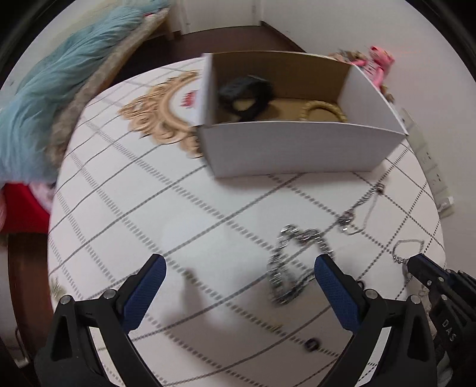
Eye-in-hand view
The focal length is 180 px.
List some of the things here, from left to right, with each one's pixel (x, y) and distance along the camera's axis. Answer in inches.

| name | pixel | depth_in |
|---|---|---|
| black smartwatch | [261, 89] | 6.3 |
| white cardboard box | [277, 142] | 4.8 |
| silver chain bracelet | [285, 287] | 5.2 |
| gold bracelet | [309, 106] | 7.5 |
| black ring | [313, 344] | 4.3 |
| silver chain bracelet | [344, 221] | 5.9 |

